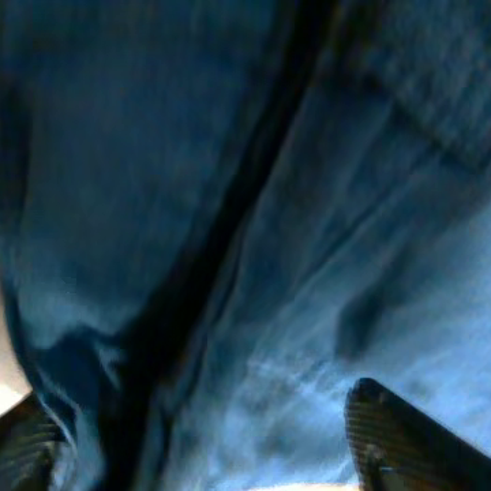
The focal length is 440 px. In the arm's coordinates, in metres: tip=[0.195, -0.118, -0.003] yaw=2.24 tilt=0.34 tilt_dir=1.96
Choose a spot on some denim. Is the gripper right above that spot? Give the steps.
Denim: pixel (207, 273)
Going straight down, the gripper lands at: (196, 385)
Gap right in the picture ≈ 0.003 m
Gap up in the picture ≈ 0.028 m
Picture right, in the arm's axes = (cos(yaw), sin(yaw)) = (cos(2.24), sin(2.24)) = (-0.620, 0.784)
Picture up, in the arm's axes = (-sin(yaw), cos(yaw)) = (-0.784, -0.620)
Move = gap right × picture right + gap up × picture up = 0.003 × (-0.620, 0.784) + 0.028 × (-0.784, -0.620) = (-0.024, -0.015) m
Target = tip + move = (0.195, -0.118) + (-0.024, -0.015) = (0.171, -0.133) m
Length of the move = √((-0.024)² + (-0.015)²) = 0.028 m
Lined up (within 0.02 m)? 0.028 ≥ 0.02, so no
